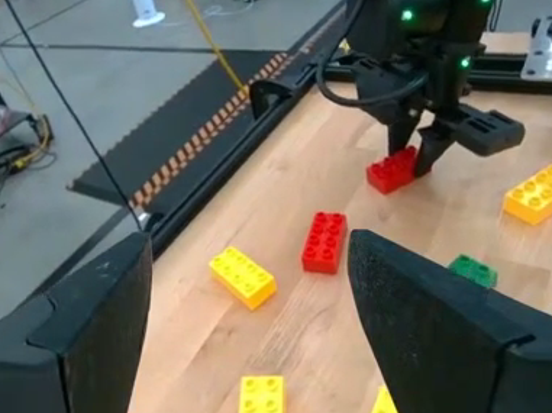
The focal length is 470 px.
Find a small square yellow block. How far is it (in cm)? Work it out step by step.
Position in the image: (261, 394)
Opposite edges: (241, 400), (284, 400)
Span in pixels = 284 - 241 = 43 px
Physical span ≈ 3.3 cm
Distance = focal length * physical span / span in pixels = 470 * 3.3 / 43 = 36.1 cm
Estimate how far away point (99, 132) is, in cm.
280.7
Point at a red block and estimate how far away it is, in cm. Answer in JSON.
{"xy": [322, 252], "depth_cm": 44.5}
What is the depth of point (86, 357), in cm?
6.4
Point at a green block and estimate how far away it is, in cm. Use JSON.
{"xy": [477, 267], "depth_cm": 39.1}
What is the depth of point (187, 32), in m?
3.846
